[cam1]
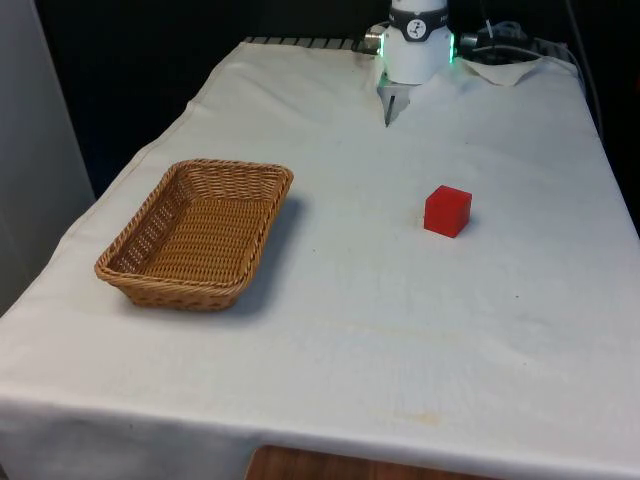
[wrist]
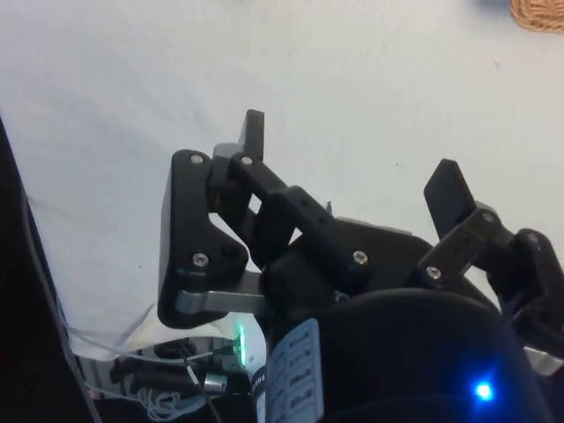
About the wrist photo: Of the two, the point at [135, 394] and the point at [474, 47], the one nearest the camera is the point at [474, 47].
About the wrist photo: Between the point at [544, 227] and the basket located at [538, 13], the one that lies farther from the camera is the point at [544, 227].
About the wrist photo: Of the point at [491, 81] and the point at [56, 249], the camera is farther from the point at [56, 249].
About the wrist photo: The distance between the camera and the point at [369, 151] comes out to six hundred sixty-one millimetres.
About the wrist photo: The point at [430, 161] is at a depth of six hundred eighty-one millimetres.
